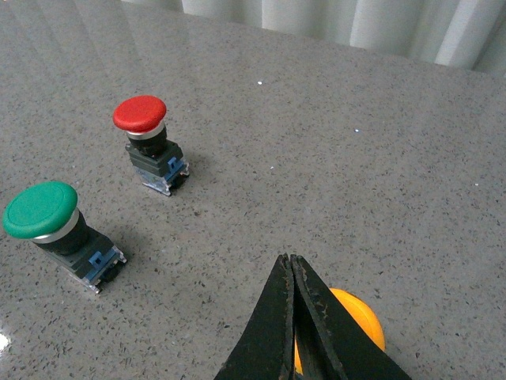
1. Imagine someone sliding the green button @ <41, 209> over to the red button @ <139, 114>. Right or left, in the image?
right
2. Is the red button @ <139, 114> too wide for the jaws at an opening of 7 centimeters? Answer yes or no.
no
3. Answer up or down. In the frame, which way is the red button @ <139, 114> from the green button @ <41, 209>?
up
